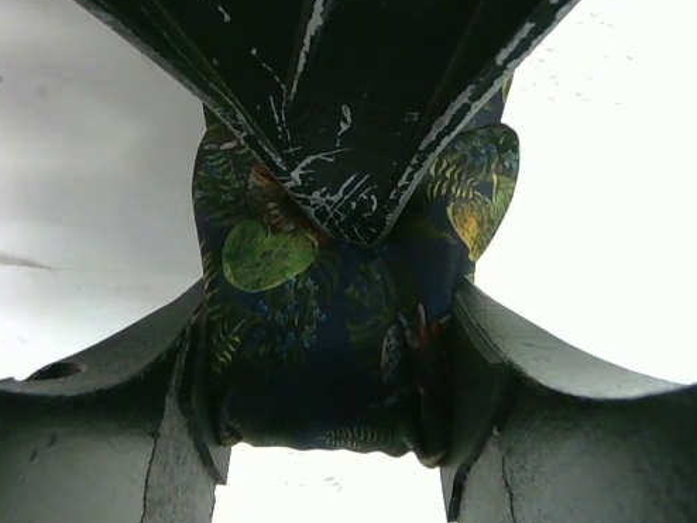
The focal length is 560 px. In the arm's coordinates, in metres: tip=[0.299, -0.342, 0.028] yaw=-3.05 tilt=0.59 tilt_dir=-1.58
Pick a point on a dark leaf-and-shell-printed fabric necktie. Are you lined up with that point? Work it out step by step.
Dark leaf-and-shell-printed fabric necktie: at (325, 337)
Going straight down, the gripper lands at: (335, 264)
Offset right in the picture ≈ -0.005 m
Offset up in the picture ≈ 0.004 m
Picture right, in the arm's axes = (cos(yaw), sin(yaw)) = (cos(-3.05), sin(-3.05)) = (-0.996, -0.091)
Picture up, in the arm's axes = (-sin(yaw), cos(yaw)) = (0.091, -0.996)
Move = offset right · picture right + offset up · picture up = -0.005 · (-0.996, -0.091) + 0.004 · (0.091, -0.996) = (0.005, -0.004) m
New position = tip + move = (0.299, -0.342) + (0.005, -0.004) = (0.304, -0.346) m
Distance to move = √(0.005² + (-0.004)²) = 0.006 m
Lined up (within 0.02 m)? 0.006 < 0.02, so yes
